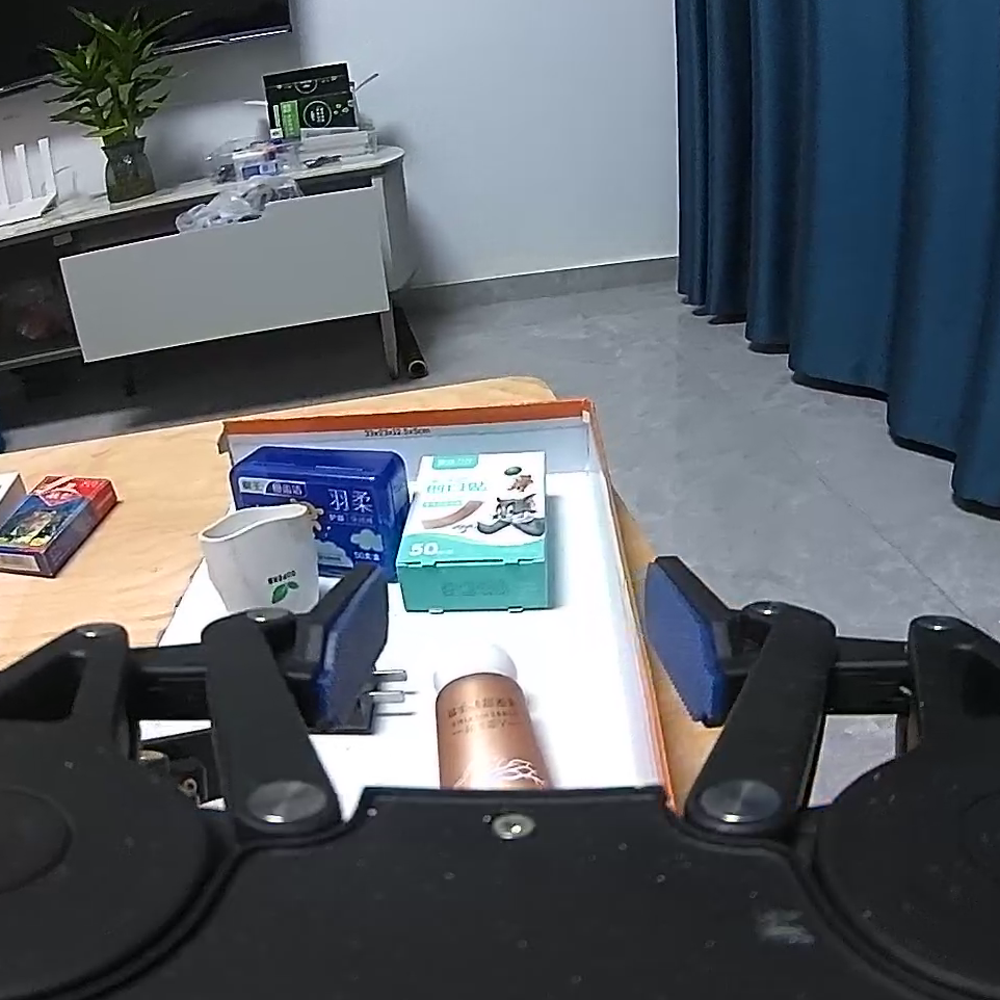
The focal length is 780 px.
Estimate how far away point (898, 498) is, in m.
0.988
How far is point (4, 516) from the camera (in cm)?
41.4
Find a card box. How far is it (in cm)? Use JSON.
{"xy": [52, 510], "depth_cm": 40.9}
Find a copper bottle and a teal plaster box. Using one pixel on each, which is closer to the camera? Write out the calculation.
Copper bottle: pixel (489, 724), depth ≈ 25.4 cm
Teal plaster box: pixel (478, 547), depth ≈ 33.1 cm
Compare the depths: 25.4 < 33.1
Closer: copper bottle
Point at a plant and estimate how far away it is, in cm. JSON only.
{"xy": [120, 110], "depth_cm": 128.5}
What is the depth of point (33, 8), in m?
1.282
